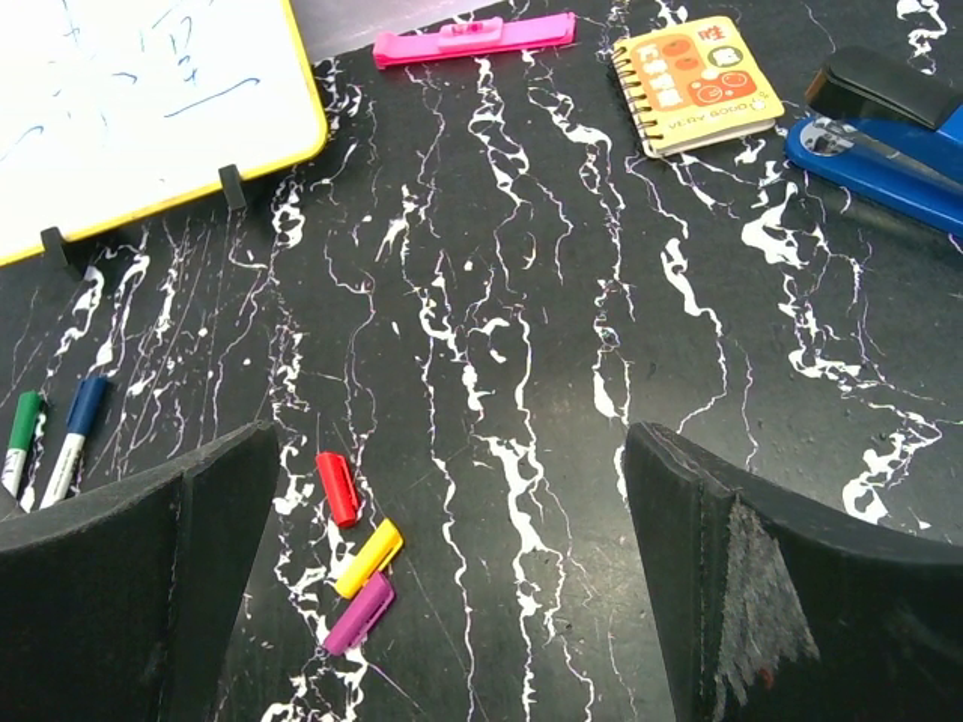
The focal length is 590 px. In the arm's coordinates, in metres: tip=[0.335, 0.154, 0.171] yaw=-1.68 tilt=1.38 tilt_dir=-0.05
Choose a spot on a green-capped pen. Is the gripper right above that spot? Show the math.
Green-capped pen: at (27, 406)
Going straight down, the gripper lands at: (554, 548)
Gap right in the image ≈ -0.350 m
Gap up in the image ≈ 0.111 m
Image right, in the arm's axes = (cos(yaw), sin(yaw)) = (cos(-1.68), sin(-1.68)) = (-0.109, -0.994)
Image up, in the arm's axes = (-sin(yaw), cos(yaw)) = (0.994, -0.109)
Move = gap right · image right + gap up · image up = -0.350 · (-0.109, -0.994) + 0.111 · (0.994, -0.109) = (0.148, 0.336) m
New position = tip + move = (0.335, 0.154) + (0.148, 0.336) = (0.483, 0.490) m
Distance to move = √(0.148² + 0.336²) = 0.367 m
Lined up (within 0.02 m)? 0.367 ≥ 0.02, so no
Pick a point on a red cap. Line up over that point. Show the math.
Red cap: at (333, 465)
Going straight down, the gripper lands at: (554, 548)
Gap right in the image ≈ -0.116 m
Gap up in the image ≈ 0.049 m
Image right, in the arm's axes = (cos(yaw), sin(yaw)) = (cos(-1.68), sin(-1.68)) = (-0.109, -0.994)
Image up, in the arm's axes = (-sin(yaw), cos(yaw)) = (0.994, -0.109)
Move = gap right · image right + gap up · image up = -0.116 · (-0.109, -0.994) + 0.049 · (0.994, -0.109) = (0.061, 0.110) m
New position = tip + move = (0.335, 0.154) + (0.061, 0.110) = (0.396, 0.264) m
Distance to move = √(0.061² + 0.110²) = 0.126 m
Already lined up (within 0.02 m)? 0.126 ≥ 0.02, so no
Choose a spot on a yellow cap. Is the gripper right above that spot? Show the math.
Yellow cap: at (379, 549)
Going straight down, the gripper lands at: (554, 548)
Gap right in the image ≈ -0.086 m
Gap up in the image ≈ 0.003 m
Image right, in the arm's axes = (cos(yaw), sin(yaw)) = (cos(-1.68), sin(-1.68)) = (-0.109, -0.994)
Image up, in the arm's axes = (-sin(yaw), cos(yaw)) = (0.994, -0.109)
Move = gap right · image right + gap up · image up = -0.086 · (-0.109, -0.994) + 0.003 · (0.994, -0.109) = (0.012, 0.085) m
New position = tip + move = (0.335, 0.154) + (0.012, 0.085) = (0.347, 0.239) m
Distance to move = √(0.012² + 0.085²) = 0.086 m
Lined up (within 0.02 m)? 0.086 ≥ 0.02, so no
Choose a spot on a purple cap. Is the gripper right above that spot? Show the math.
Purple cap: at (372, 600)
Going straight down, the gripper lands at: (554, 548)
Gap right in the image ≈ -0.088 m
Gap up in the image ≈ -0.022 m
Image right, in the arm's axes = (cos(yaw), sin(yaw)) = (cos(-1.68), sin(-1.68)) = (-0.109, -0.994)
Image up, in the arm's axes = (-sin(yaw), cos(yaw)) = (0.994, -0.109)
Move = gap right · image right + gap up · image up = -0.088 · (-0.109, -0.994) + (-0.022) · (0.994, -0.109) = (-0.012, 0.090) m
New position = tip + move = (0.335, 0.154) + (-0.012, 0.090) = (0.323, 0.244) m
Distance to move = √((-0.012)² + 0.090²) = 0.091 m
Lined up (within 0.02 m)? 0.091 ≥ 0.02, so no
